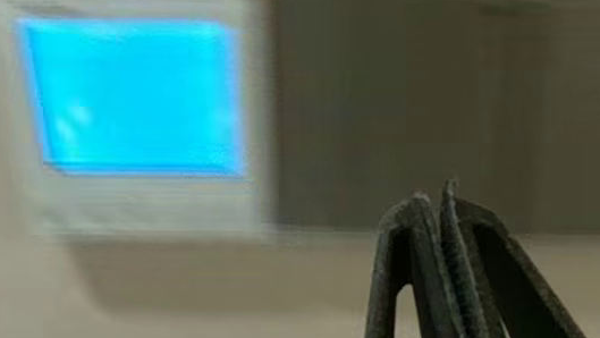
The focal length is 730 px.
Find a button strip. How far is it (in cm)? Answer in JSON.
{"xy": [142, 205], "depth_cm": 25.3}
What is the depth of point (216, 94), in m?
0.24
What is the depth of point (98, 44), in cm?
23.4
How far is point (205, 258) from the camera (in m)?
0.28
